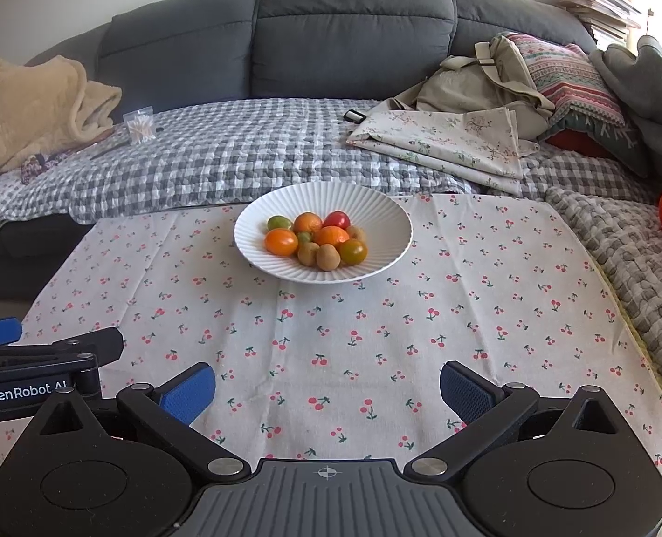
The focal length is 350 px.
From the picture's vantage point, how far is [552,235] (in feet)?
1.401

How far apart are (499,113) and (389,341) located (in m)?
0.527

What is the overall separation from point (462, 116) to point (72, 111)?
1.088 metres

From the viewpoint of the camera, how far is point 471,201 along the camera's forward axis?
1.612ft

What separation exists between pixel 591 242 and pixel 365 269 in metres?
0.340

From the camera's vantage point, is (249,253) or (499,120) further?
(499,120)

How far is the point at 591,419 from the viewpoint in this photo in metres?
0.065

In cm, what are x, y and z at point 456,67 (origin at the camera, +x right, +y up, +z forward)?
(31.3, 50.7, 72.9)

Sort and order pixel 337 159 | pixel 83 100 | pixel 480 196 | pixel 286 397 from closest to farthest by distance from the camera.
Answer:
1. pixel 286 397
2. pixel 480 196
3. pixel 337 159
4. pixel 83 100

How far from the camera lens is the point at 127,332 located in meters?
0.346

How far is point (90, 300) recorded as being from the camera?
15.15 inches

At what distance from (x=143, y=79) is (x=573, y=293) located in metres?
1.231

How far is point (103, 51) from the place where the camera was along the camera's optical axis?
2.877 feet

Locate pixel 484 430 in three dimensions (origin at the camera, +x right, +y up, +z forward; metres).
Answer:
(0.034, -0.035, 0.065)

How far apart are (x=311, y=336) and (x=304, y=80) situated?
805 millimetres

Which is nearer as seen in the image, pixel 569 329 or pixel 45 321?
pixel 569 329

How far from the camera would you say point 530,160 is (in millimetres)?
544

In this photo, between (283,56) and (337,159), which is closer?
(337,159)

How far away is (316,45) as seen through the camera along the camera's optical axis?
839 millimetres

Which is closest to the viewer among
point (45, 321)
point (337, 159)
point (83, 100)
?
point (45, 321)

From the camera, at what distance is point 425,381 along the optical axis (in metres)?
0.292

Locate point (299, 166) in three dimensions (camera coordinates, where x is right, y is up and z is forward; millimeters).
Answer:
(-50, 164, 544)

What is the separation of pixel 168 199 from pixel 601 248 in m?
0.676
